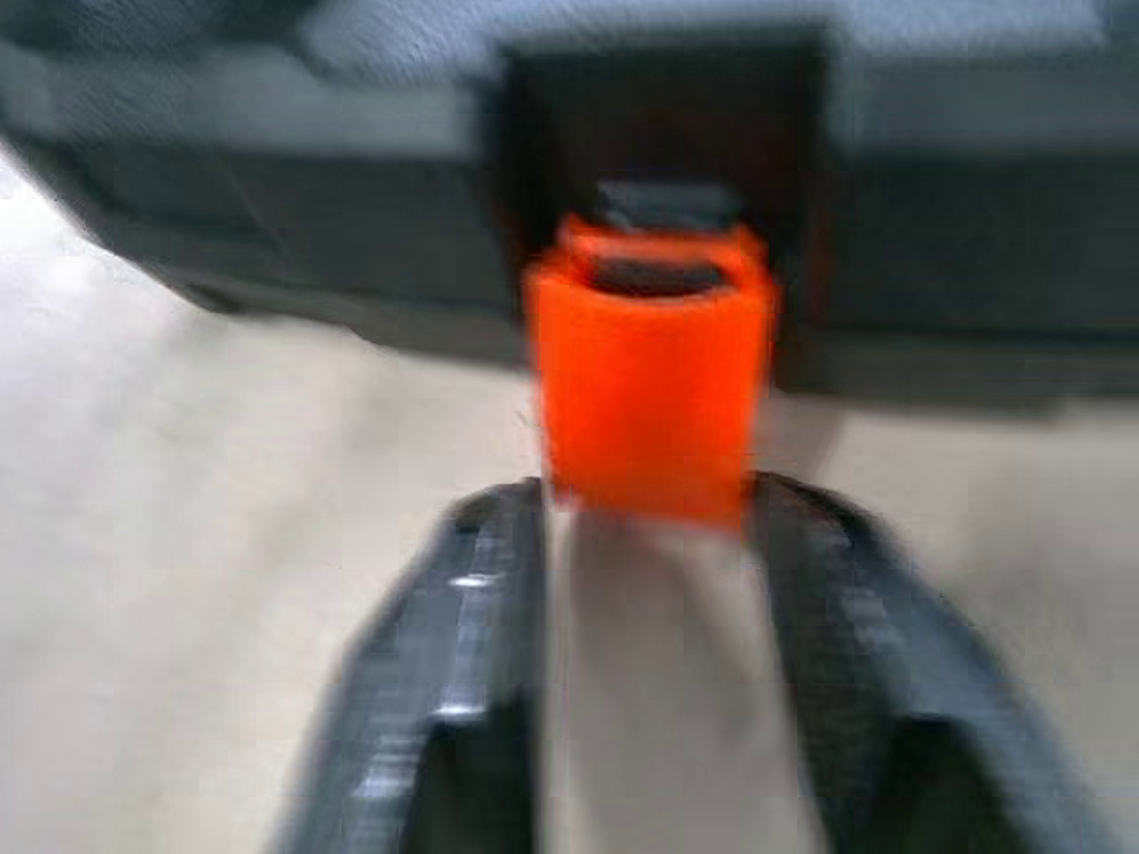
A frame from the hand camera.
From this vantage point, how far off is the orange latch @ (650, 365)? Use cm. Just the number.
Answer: 7.9
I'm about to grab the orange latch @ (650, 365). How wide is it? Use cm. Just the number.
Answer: 2.8
